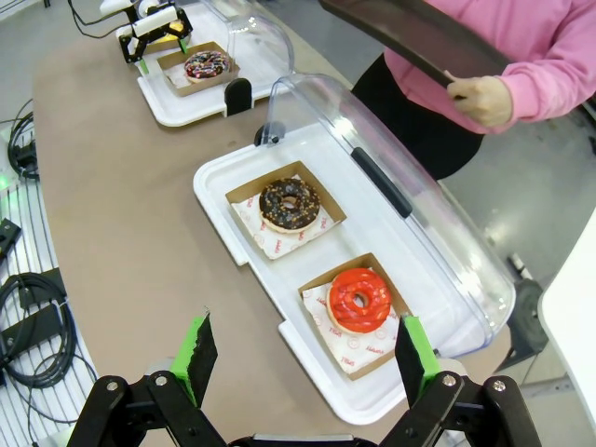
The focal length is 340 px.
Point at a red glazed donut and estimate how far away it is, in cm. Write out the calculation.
Position in the image: (352, 284)
Edges: (358, 268), (358, 332)
Span in pixels = 332 - 268 = 64 px
Actual span: about 9.0 cm
Depth = focal length * actual span / span in pixels = 340 * 9.0 / 64 = 47.8 cm
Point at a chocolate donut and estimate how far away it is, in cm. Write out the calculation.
Position in the image: (289, 200)
Edges: (260, 205), (319, 205)
Span in pixels = 319 - 260 = 59 px
Actual span: about 9.0 cm
Depth = focal length * actual span / span in pixels = 340 * 9.0 / 59 = 51.9 cm
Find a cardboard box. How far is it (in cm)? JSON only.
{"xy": [367, 261], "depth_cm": 48.8}
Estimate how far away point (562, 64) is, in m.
0.383
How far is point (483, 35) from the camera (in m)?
0.476
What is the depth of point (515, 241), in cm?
176.9
